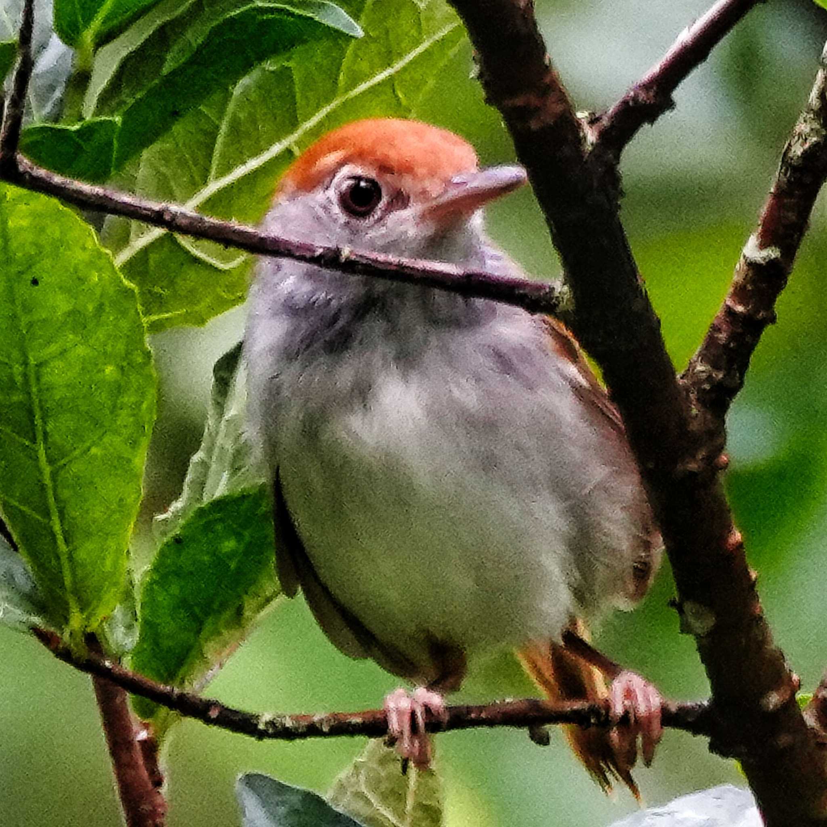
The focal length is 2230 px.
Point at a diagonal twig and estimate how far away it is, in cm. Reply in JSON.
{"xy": [370, 718], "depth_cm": 24.9}
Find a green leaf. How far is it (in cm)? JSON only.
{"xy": [208, 550], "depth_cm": 26.3}
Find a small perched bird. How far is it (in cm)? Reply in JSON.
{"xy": [438, 446], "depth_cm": 29.3}
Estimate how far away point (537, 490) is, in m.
0.300
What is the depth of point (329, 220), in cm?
32.8
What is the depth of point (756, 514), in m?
0.380
